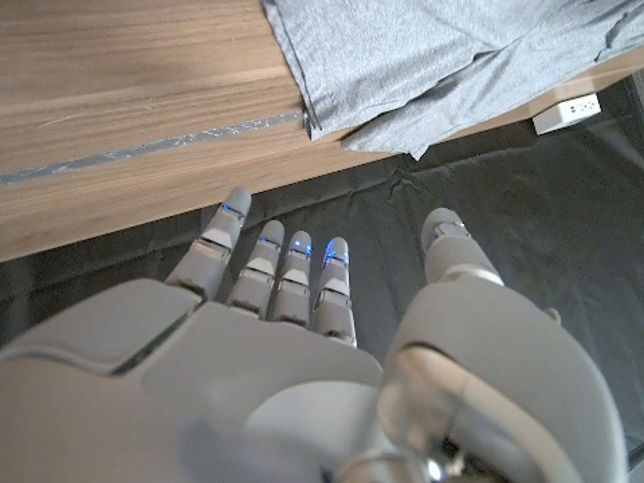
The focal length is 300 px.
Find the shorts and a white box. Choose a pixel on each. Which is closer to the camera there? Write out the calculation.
Shorts: at (459, 54), depth ≈ 29.8 cm
White box: at (572, 110), depth ≈ 74.3 cm
Compare the depths: 29.8 < 74.3
Answer: shorts
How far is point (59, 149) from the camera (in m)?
0.238
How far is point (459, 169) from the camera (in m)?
0.715
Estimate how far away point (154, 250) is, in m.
0.509
